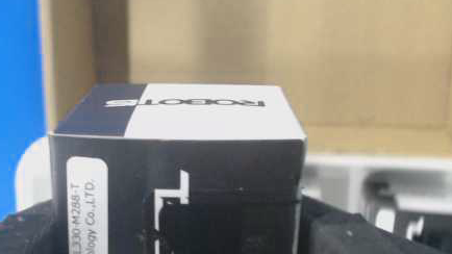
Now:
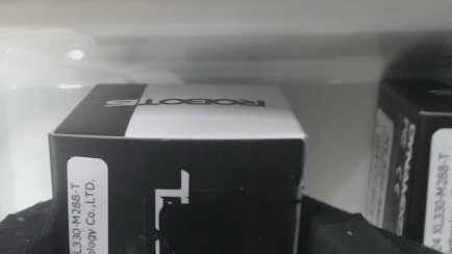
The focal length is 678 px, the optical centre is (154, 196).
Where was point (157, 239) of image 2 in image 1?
moved
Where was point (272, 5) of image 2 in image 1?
hidden
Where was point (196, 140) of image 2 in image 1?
moved
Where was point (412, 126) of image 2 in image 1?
hidden
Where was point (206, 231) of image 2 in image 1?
moved
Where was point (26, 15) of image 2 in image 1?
hidden
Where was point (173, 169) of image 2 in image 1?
moved
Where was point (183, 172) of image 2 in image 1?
moved
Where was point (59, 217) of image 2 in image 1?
on the gripper
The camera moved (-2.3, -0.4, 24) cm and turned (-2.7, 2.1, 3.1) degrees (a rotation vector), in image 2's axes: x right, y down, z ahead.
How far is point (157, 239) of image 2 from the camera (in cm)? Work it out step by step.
Same point in image 1: it moved, so can't triangulate
Depth by eye ~ 13.0 cm
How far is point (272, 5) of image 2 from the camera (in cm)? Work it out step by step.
Same point in image 1: hidden, so can't triangulate
Depth by eye ~ 13.8 cm
